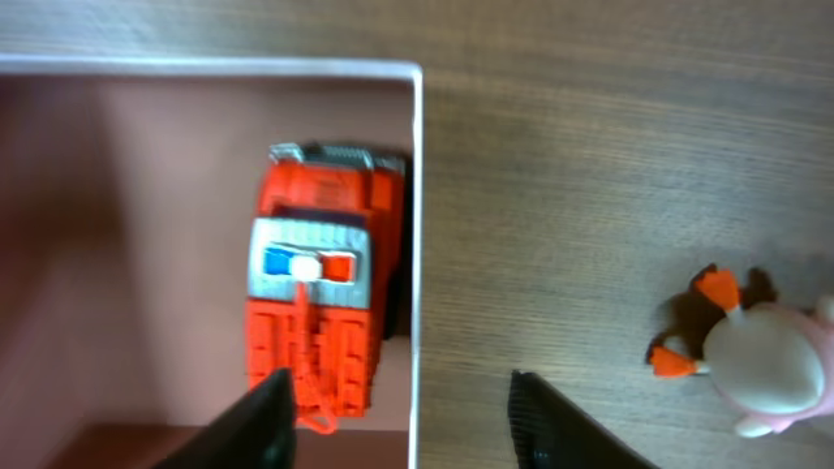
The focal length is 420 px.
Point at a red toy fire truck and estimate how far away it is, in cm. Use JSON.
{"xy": [326, 246], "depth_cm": 14.0}
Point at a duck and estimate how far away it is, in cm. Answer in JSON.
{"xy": [765, 364], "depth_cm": 18.9}
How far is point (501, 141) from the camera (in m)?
0.197
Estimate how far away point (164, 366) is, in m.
0.231
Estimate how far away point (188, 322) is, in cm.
22.4
